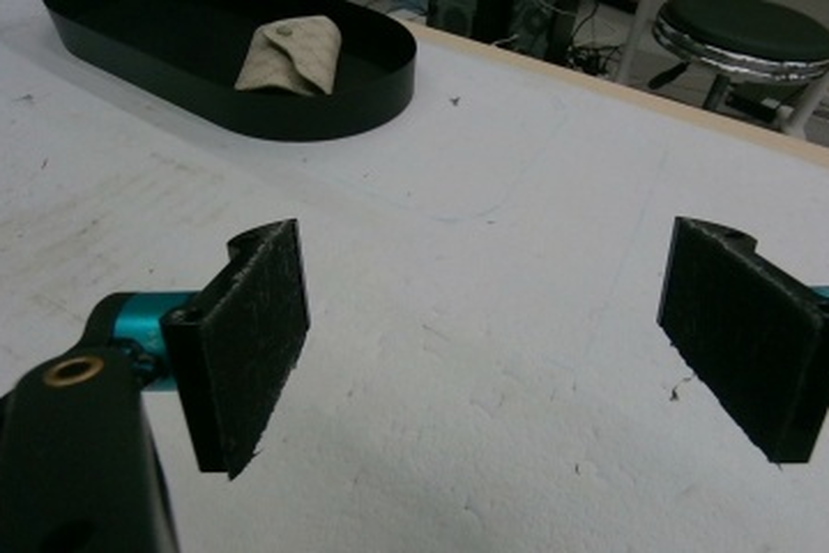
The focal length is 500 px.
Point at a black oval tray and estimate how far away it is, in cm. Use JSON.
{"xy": [171, 44], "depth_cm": 38.5}
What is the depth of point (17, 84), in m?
0.327
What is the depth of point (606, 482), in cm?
17.4
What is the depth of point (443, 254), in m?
0.247
